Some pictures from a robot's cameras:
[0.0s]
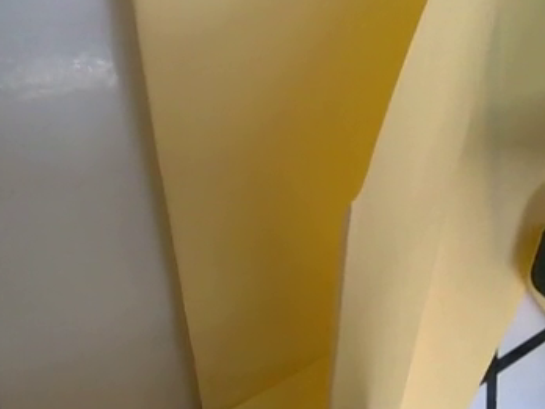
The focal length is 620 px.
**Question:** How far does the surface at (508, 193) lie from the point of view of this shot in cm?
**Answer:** 13.0 cm

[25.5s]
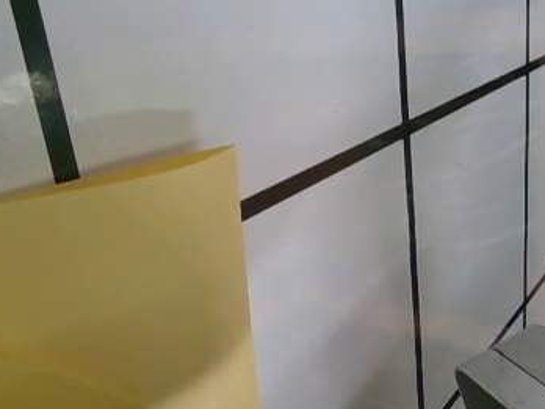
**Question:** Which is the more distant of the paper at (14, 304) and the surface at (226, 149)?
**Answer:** The surface at (226, 149)

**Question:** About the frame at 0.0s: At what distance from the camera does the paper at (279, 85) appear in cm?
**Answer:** 9.2 cm

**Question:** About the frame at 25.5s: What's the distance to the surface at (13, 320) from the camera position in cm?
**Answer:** 8.0 cm

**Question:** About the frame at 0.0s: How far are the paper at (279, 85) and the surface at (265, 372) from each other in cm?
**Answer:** 4.5 cm

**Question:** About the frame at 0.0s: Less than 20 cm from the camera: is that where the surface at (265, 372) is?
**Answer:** Yes

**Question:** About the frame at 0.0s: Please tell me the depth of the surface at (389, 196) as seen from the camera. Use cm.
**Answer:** 10.6 cm

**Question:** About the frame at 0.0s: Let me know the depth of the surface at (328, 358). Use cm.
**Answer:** 10.7 cm

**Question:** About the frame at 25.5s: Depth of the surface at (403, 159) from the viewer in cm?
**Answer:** 16.5 cm

